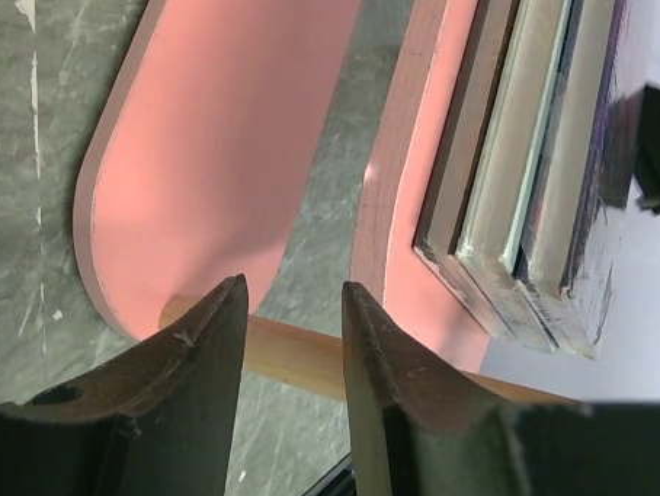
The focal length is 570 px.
**how far away is the surface at column 513, row 256 from the surface at column 636, row 79
Reply in plain English.**
Going straight from the surface at column 636, row 79 to the surface at column 513, row 256 covers 15.9 centimetres.

**the depth at the surface at column 16, row 124? Reply in plain English.**
As far as I can tell, the surface at column 16, row 124 is 27.1 centimetres from the camera.

**Depth of the surface at column 513, row 256 from the viewer? Reply in plain English.**
The estimated depth of the surface at column 513, row 256 from the camera is 20.0 centimetres.

**Between the surface at column 144, row 319 and the surface at column 652, row 437, what's the distance? Reply in plain English.**
The surface at column 144, row 319 and the surface at column 652, row 437 are 32.0 centimetres apart.

**How far does the surface at column 308, row 92 lie from the point of view of this shot? Reply in plain English.**
The distance between the camera and the surface at column 308, row 92 comes out to 43.7 centimetres.

**Estimate the distance from the camera to the surface at column 297, row 242. Reply in plain English.**
The distance between the camera and the surface at column 297, row 242 comes out to 50.3 centimetres.

